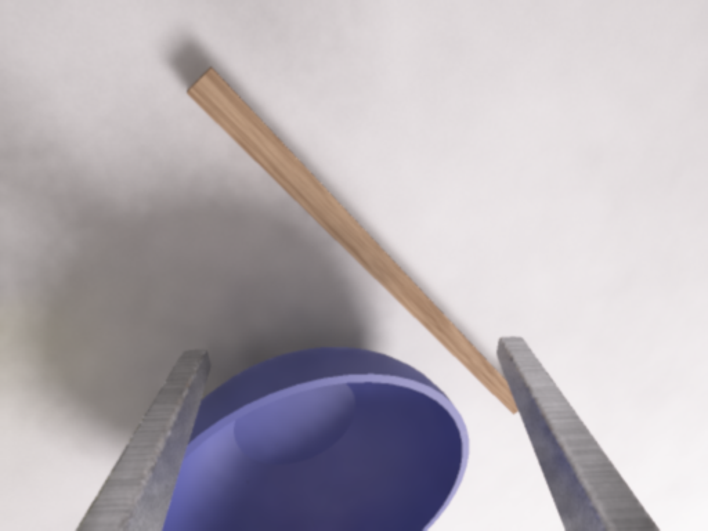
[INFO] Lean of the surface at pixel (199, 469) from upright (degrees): 52
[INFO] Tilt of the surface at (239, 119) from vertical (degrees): 90
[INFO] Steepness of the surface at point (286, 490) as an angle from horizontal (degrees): 35
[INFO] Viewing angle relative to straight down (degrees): 34
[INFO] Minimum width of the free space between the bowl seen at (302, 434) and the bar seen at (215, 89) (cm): 1.9
